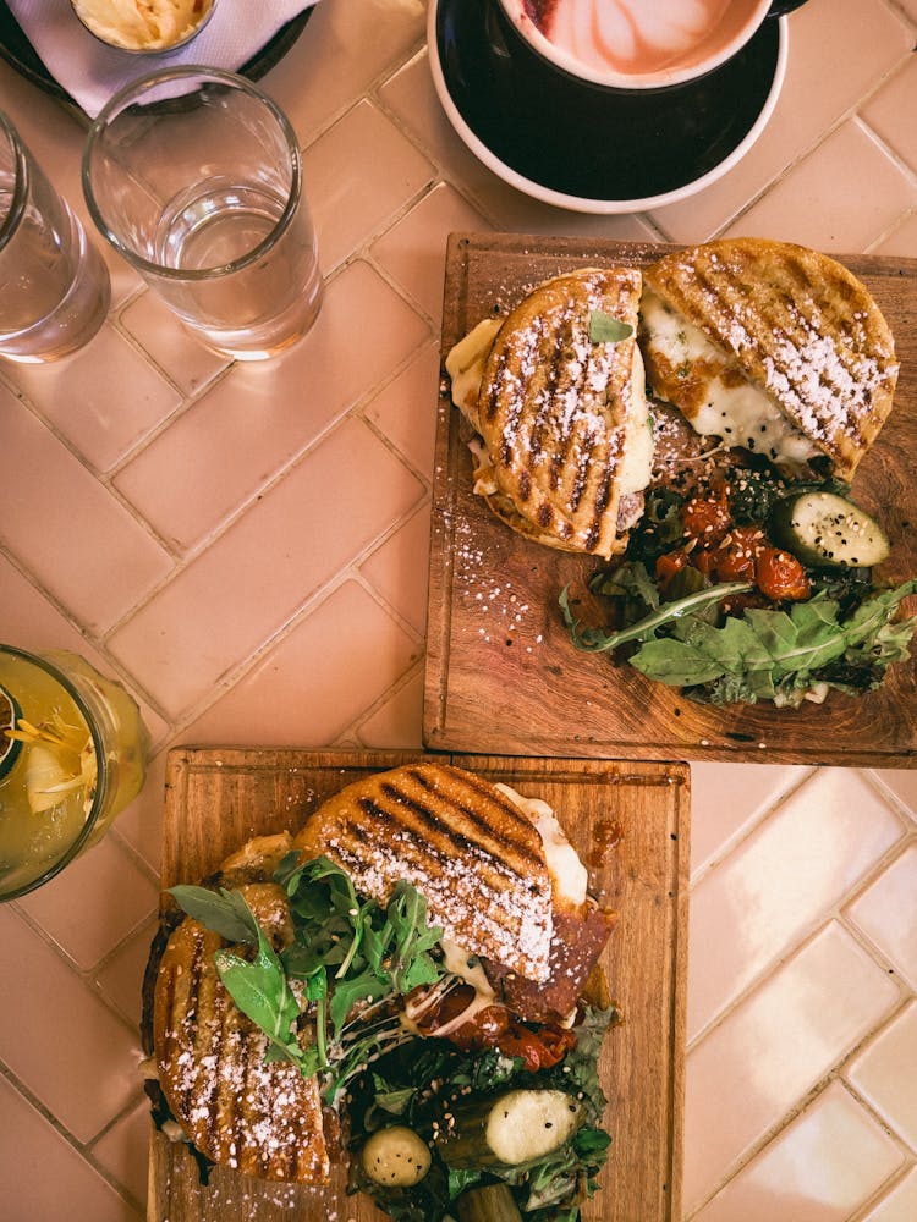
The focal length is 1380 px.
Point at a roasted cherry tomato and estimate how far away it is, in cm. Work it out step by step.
Pixel: (536, 1045)
Endpoints: (497, 1042), (571, 1046)
Span in pixels = √((571 − 497)² + (1046 − 1042)²) = 74 px
Physical span ≈ 3.1 cm
Distance from the camera = focal length × physical span / span in pixels = 1380 × 3.1 / 74 = 57.8 cm
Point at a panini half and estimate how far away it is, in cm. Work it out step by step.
Pixel: (234, 1046)
Endpoints: (224, 863), (253, 1176)
Span in pixels = √((253 − 224)² + (1176 − 863)²) = 314 px
Physical span ≈ 12.9 cm
Distance from the camera = focal length × physical span / span in pixels = 1380 × 12.9 / 314 = 56.7 cm
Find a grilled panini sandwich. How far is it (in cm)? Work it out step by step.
Pixel: (380, 849)
Endpoints: (164, 1095), (556, 824)
Span in pixels = √((556 − 164)² + (1095 − 824)²) = 477 px
Physical span ≈ 19.7 cm
Distance from the camera = focal length × physical span / span in pixels = 1380 × 19.7 / 477 = 57.0 cm
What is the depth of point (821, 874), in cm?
64.6
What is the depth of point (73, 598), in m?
0.628
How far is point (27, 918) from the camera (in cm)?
62.6
